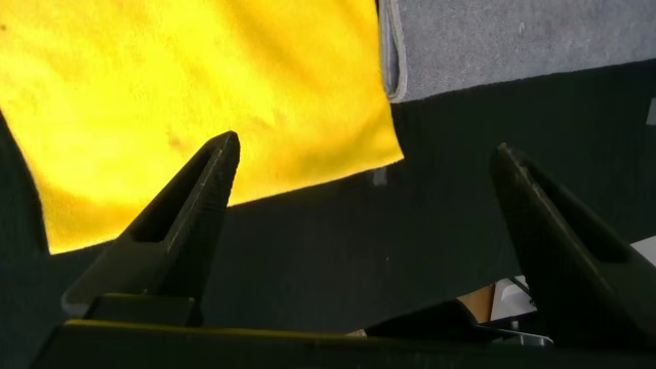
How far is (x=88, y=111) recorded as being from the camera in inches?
8.99

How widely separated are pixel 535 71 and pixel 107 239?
39.5 centimetres

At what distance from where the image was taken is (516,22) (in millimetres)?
282

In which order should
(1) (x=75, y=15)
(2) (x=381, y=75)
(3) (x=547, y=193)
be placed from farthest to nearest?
1. (2) (x=381, y=75)
2. (1) (x=75, y=15)
3. (3) (x=547, y=193)

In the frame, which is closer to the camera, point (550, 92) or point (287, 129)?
point (287, 129)

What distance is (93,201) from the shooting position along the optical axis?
0.246 metres

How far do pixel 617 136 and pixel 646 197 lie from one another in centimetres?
10.5

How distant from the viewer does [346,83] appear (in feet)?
0.870

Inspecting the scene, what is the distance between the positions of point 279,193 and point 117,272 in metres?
0.213

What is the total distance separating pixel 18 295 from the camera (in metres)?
0.266

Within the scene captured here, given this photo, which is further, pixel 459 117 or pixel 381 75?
pixel 459 117

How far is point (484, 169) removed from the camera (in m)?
0.335

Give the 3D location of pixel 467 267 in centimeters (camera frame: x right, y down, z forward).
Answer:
(16.4, 9.4, 37.0)

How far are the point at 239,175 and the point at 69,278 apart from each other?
6.52 inches

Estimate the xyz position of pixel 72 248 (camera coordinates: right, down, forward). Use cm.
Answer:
(-18.7, 4.9, 24.5)

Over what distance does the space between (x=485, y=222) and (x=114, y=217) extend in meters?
0.352

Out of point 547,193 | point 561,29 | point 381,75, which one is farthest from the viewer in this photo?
point 561,29

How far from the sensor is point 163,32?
22.3cm

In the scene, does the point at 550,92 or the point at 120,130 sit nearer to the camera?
the point at 120,130

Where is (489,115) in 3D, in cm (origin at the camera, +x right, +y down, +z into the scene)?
(16.2, -6.5, 31.8)

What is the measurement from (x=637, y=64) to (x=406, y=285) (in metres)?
0.330

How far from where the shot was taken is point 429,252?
0.350 m

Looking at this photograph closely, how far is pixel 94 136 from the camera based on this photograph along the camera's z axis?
234 mm
